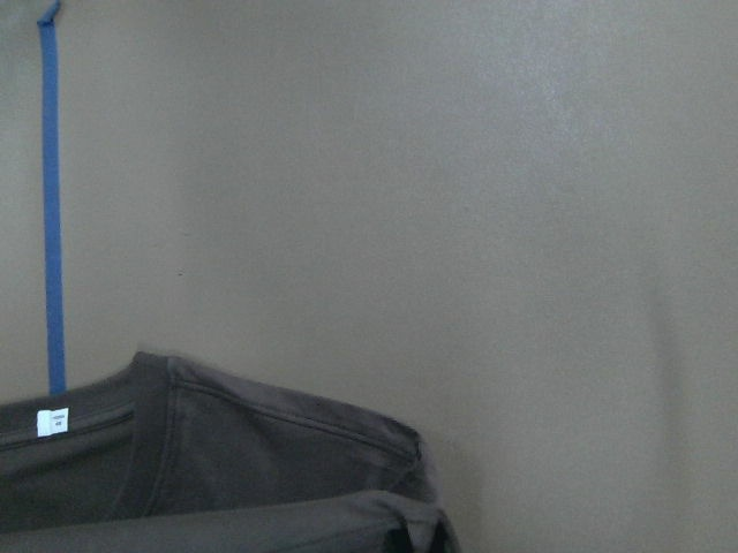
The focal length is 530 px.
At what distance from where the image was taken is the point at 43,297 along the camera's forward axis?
0.29m

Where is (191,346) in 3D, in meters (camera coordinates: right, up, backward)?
(-0.092, -0.037, -0.274)

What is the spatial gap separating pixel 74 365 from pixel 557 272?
0.25 m

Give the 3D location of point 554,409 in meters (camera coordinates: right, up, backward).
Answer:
(0.084, -0.062, -0.243)

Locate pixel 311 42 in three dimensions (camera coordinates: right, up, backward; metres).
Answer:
(-0.031, 0.123, -0.282)

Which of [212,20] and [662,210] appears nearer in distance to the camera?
[662,210]

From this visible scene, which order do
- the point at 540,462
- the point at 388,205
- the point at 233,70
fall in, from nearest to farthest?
1. the point at 540,462
2. the point at 388,205
3. the point at 233,70

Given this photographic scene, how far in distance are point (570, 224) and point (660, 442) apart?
105mm

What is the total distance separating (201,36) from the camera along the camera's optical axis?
29.2cm

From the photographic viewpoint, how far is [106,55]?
0.30 metres

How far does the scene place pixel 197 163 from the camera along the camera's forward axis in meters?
0.28

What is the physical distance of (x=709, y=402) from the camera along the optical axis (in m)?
0.23

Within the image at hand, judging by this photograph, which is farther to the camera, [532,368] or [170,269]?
[170,269]

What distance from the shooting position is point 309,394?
26.1cm

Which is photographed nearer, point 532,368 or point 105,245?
point 532,368

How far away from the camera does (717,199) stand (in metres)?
0.24

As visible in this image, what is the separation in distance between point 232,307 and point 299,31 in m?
0.15

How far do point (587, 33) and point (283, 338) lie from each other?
21.1 centimetres

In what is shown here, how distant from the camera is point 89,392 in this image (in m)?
0.28

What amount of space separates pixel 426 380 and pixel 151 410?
5.54 inches

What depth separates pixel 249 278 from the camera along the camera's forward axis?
27.3 cm

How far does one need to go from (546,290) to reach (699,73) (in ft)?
0.41

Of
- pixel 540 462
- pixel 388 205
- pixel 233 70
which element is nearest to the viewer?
pixel 540 462
